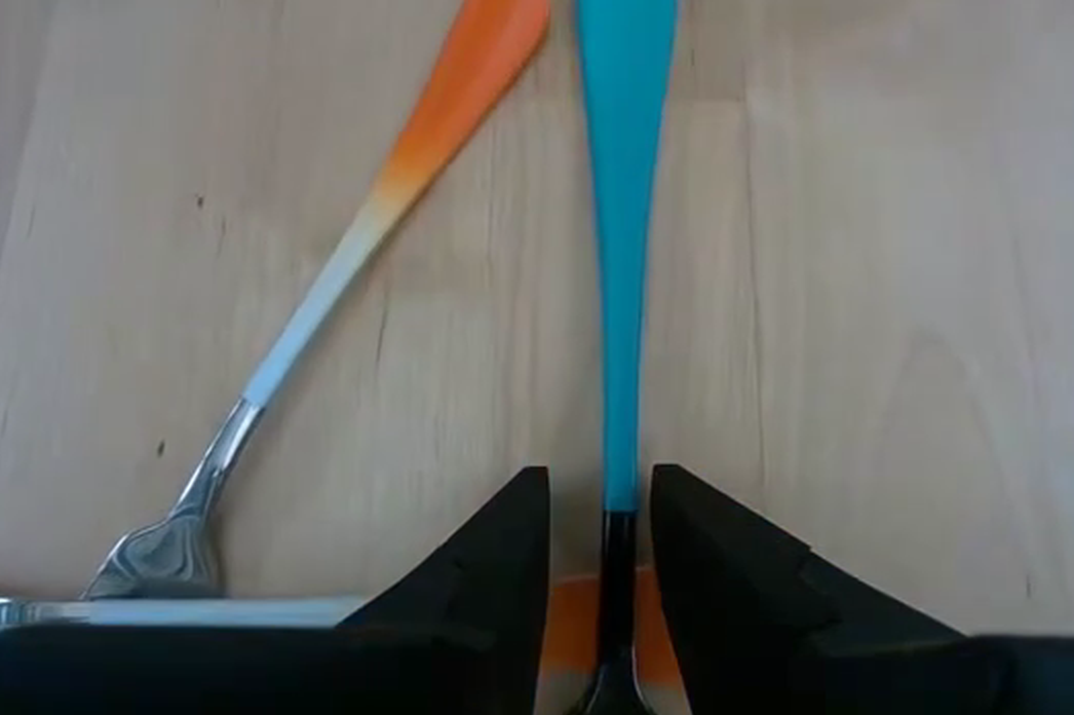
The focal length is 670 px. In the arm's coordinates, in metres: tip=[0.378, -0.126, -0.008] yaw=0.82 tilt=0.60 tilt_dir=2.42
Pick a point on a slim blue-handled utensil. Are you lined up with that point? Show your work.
Slim blue-handled utensil: at (637, 85)
Going straight down, the gripper lands at: (597, 492)
Offset right in the image ≈ 0.010 m
Offset up in the image ≈ 0.076 m
Image right, in the arm's axes = (cos(yaw), sin(yaw)) = (cos(0.82), sin(0.82)) = (0.682, 0.731)
Image up, in the arm's axes = (-sin(yaw), cos(yaw)) = (-0.731, 0.682)
Move = offset right × image right + offset up × image up = 0.010 × (0.682, 0.731) + 0.076 × (-0.731, 0.682) = (-0.049, 0.059) m
New position = tip + move = (0.378, -0.126) + (-0.049, 0.059) = (0.329, -0.067) m
Length of the move = √((-0.049)² + 0.059²) = 0.077 m
Lined up (within 0.02 m)? 0.077 ≥ 0.02, so no
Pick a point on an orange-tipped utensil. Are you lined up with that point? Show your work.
Orange-tipped utensil: at (163, 563)
Going straight down, the gripper lands at: (597, 492)
Offset right in the image ≈ -0.072 m
Offset up in the image ≈ -0.011 m
Image right, in the arm's axes = (cos(yaw), sin(yaw)) = (cos(0.82), sin(0.82)) = (0.682, 0.731)
Image up, in the arm's axes = (-sin(yaw), cos(yaw)) = (-0.731, 0.682)
Move = offset right × image right + offset up × image up = -0.072 × (0.682, 0.731) + (-0.011) × (-0.731, 0.682) = (-0.041, -0.060) m
New position = tip + move = (0.378, -0.126) + (-0.041, -0.060) = (0.337, -0.186) m
Length of the move = √((-0.041)² + (-0.060)²) = 0.073 m
Lined up (within 0.02 m)? 0.073 ≥ 0.02, so no
